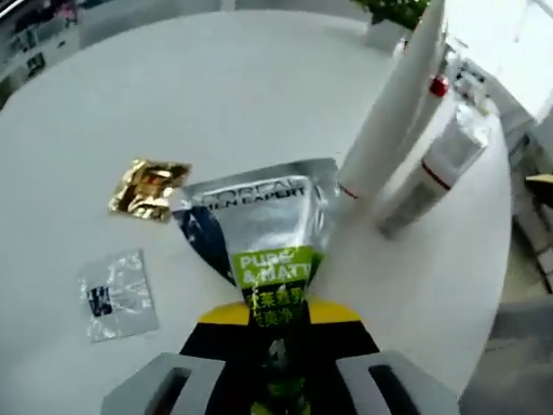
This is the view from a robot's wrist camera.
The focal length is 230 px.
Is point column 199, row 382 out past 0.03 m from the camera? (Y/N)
Y.
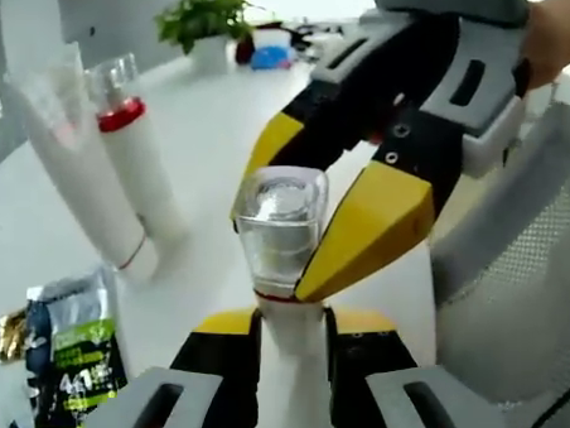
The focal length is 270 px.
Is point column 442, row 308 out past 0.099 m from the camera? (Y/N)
Y.
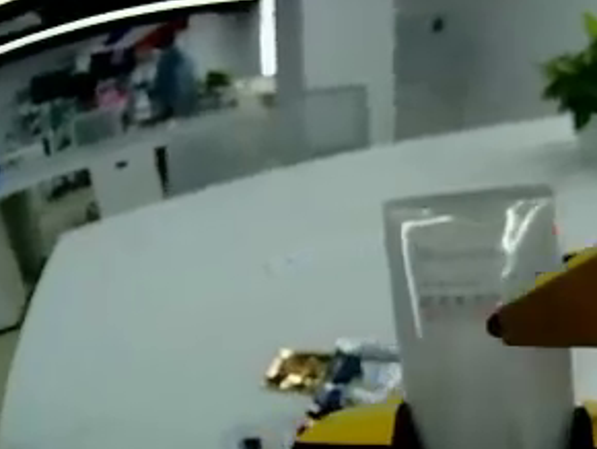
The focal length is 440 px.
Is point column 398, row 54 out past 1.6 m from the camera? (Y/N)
Y.
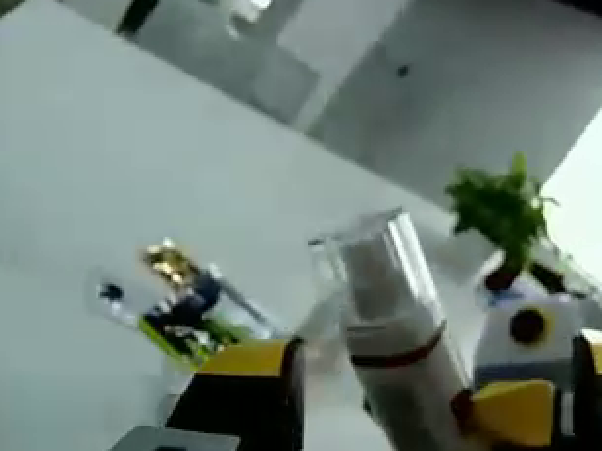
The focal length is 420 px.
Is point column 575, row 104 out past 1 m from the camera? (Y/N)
Y.
